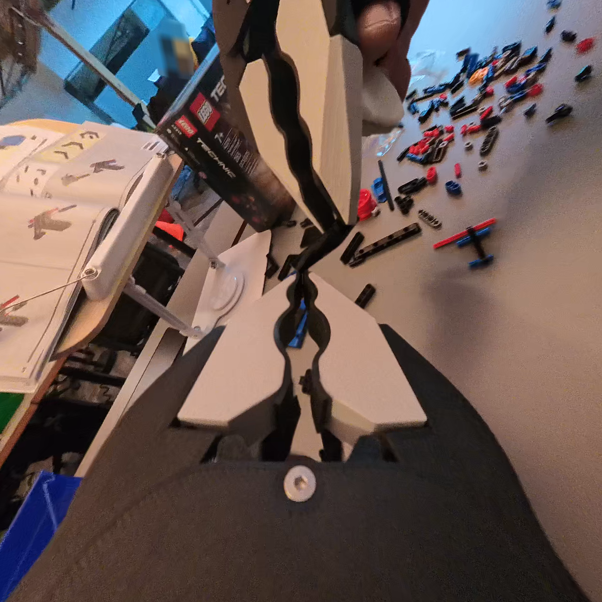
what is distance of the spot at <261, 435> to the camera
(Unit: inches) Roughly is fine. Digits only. 3
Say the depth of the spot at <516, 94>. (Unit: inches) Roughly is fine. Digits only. 10
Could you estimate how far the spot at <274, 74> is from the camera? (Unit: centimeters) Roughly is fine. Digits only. 13
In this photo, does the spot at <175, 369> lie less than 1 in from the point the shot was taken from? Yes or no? No
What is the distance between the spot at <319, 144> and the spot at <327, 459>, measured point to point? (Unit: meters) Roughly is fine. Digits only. 0.22
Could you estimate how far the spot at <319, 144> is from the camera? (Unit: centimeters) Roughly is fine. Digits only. 10
